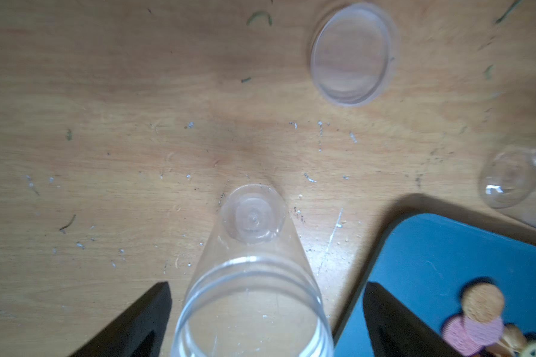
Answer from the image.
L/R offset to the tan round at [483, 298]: 24.2 centimetres right
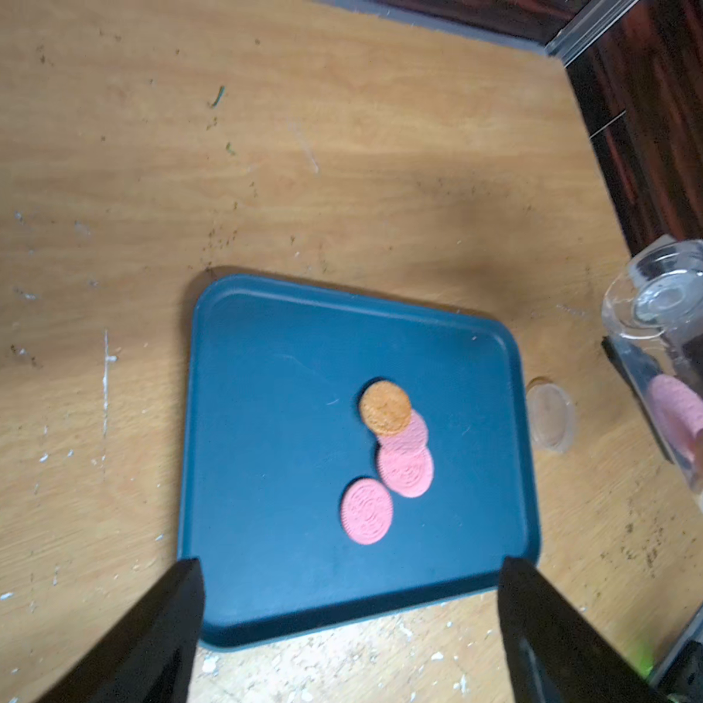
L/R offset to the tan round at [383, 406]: 3.1 centimetres right
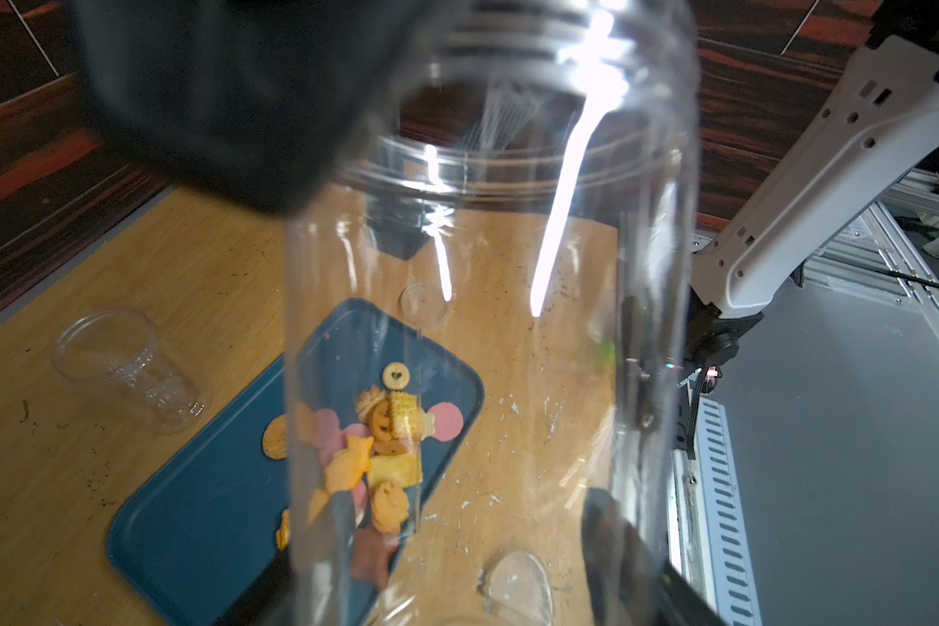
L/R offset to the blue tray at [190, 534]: 23.6 centimetres left
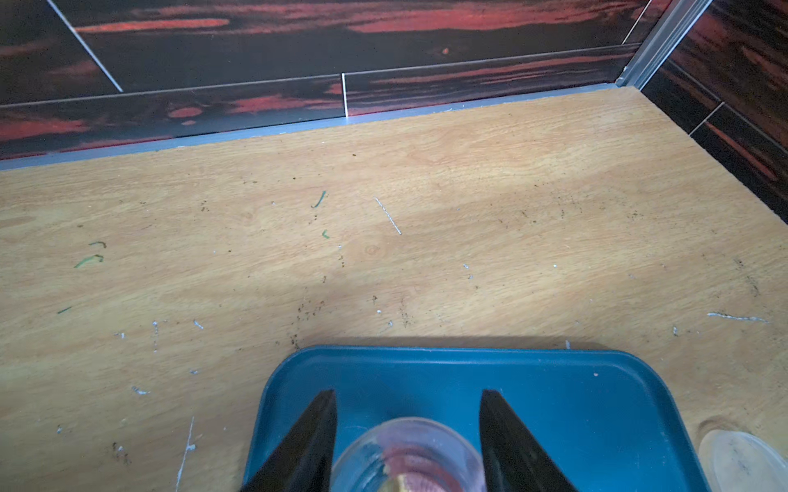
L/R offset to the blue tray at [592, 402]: 14.6 centimetres right
